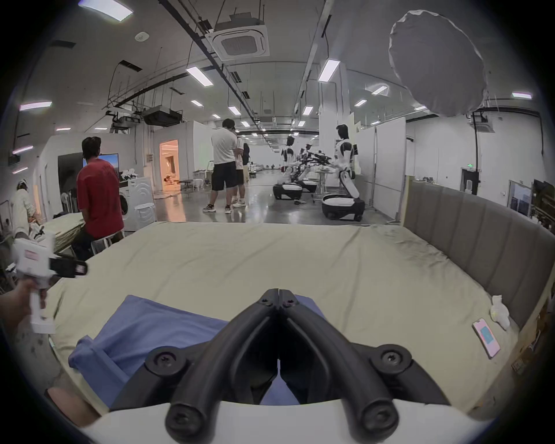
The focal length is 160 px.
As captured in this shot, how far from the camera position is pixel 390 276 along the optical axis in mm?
519

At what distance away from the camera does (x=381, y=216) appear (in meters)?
2.739

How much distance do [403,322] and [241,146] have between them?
129.15 inches

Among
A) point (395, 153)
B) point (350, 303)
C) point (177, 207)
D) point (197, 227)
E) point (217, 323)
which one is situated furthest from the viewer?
point (177, 207)

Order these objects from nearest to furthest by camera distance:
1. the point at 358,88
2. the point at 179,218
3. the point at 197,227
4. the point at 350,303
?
the point at 350,303 < the point at 197,227 < the point at 179,218 < the point at 358,88

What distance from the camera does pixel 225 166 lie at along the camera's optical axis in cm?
263.3

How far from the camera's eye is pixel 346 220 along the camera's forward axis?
8.262 feet

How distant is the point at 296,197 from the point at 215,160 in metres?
2.106

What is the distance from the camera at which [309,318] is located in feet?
0.250

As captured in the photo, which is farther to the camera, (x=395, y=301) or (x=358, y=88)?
(x=358, y=88)

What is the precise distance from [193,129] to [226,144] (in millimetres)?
5167

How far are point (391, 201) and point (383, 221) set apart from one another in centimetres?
39.9

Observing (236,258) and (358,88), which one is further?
(358,88)

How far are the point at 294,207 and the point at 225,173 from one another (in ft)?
4.966

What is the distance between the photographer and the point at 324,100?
493.6 centimetres

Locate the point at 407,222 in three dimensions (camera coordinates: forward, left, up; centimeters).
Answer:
(95.7, -94.9, -0.1)

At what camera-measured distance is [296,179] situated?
5103mm

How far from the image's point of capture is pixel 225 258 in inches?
26.42

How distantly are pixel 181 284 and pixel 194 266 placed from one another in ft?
0.384

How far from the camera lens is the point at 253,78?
5526 mm

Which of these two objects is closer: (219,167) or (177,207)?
(219,167)

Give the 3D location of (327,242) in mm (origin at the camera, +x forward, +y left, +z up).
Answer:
(824, -257, -103)

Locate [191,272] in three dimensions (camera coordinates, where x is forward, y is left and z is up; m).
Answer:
(0.562, 0.332, -0.193)
